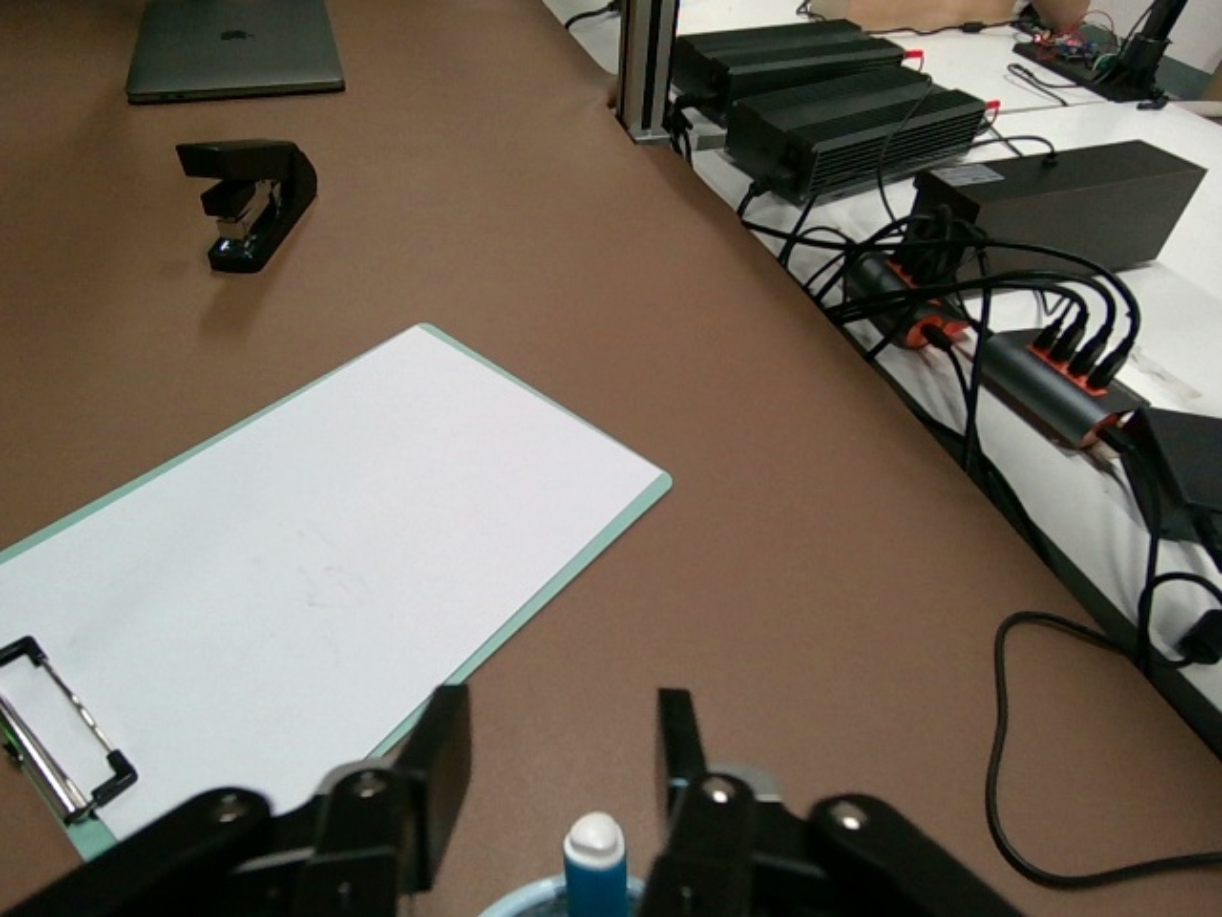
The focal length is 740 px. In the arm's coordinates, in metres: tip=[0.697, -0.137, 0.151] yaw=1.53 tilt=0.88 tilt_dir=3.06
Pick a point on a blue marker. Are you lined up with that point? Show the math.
Blue marker: at (594, 866)
Where the gripper would land, going straight down: (567, 903)
Error right in the image ≈ 0.007 m
Error up in the image ≈ -0.017 m (measured parallel to the ground, though from here the point appears above the landing spot)
Image right, in the arm's axes = (cos(yaw), sin(yaw)) = (cos(1.53), sin(1.53)) = (0.041, 0.999)
Image up, in the arm's axes = (-sin(yaw), cos(yaw)) = (-0.999, 0.041)
Move = error right × image right + error up × image up = 0.007 × (0.041, 0.999) + (-0.017) × (-0.999, 0.041) = (0.017, 0.006) m
New position = tip + move = (0.697, -0.137) + (0.017, 0.006) = (0.714, -0.131) m
Length of the move = √(0.017² + 0.006²) = 0.018 m
Lined up (within 0.02 m)? 0.018 < 0.02, so yes
